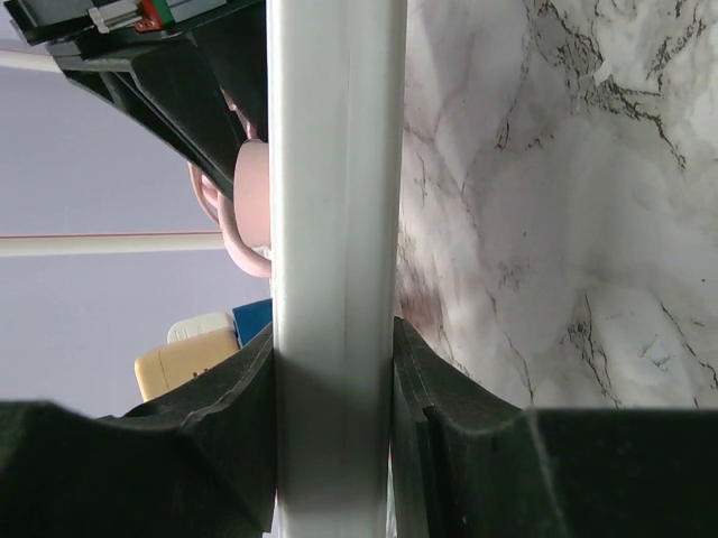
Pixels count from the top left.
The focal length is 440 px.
Between the spot at column 247, row 30 and the spot at column 269, row 519, the lens is nearest to the spot at column 269, row 519.
Looking at the spot at column 557, row 290 and the spot at column 619, row 322, the camera sits closer to the spot at column 619, row 322.
The depth of the spot at column 440, row 204 is 24.4 cm.
The distance from the spot at column 619, row 322 to the spot at column 247, row 30 is 16.9 cm.
The depth at the spot at column 543, row 45 is 16.9 cm.
A string stretched from the spot at column 543, row 45 to the spot at column 557, row 290 would measure 9.5 cm.
From where the picture was taken, the spot at column 615, row 344 is about 14.9 cm away.
